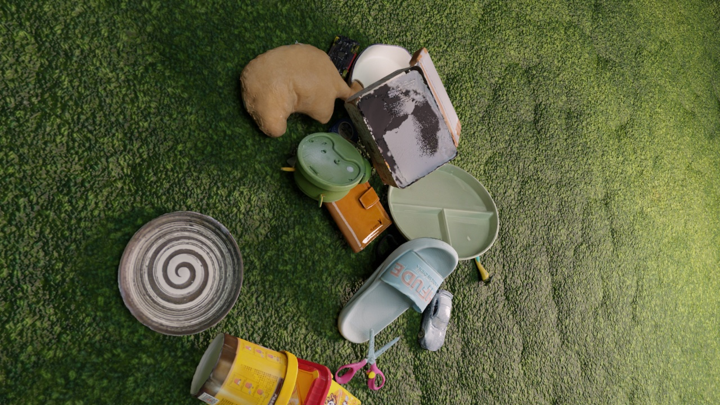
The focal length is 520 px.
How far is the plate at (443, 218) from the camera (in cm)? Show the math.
Endpoints: (390, 211), (498, 211)
True size ≈ 20.9 cm
Apparent size = 498 - 390 = 108 px
Depth = focal length · true size / apparent size = 520 · 20.9 / 108 = 100.6 cm
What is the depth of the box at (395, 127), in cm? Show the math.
Endpoints: (384, 76), (432, 171)
True size ≈ 18.9 cm
Apparent size = √((432 - 384)² + (171 - 76)²) = 106 px
Depth = focal length · true size / apparent size = 520 · 18.9 / 106 = 92.7 cm
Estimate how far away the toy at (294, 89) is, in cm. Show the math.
Endpoints: (256, 125), (327, 54)
True size ≈ 16.8 cm
Apparent size = √((327 - 256)² + (125 - 54)²) = 100 px
Depth = focal length · true size / apparent size = 520 · 16.8 / 100 = 87.4 cm
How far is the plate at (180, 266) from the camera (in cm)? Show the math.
Endpoints: (118, 273), (243, 273)
True size ≈ 18.3 cm
Apparent size = 243 - 118 = 125 px
Depth = focal length · true size / apparent size = 520 · 18.3 / 125 = 76.1 cm
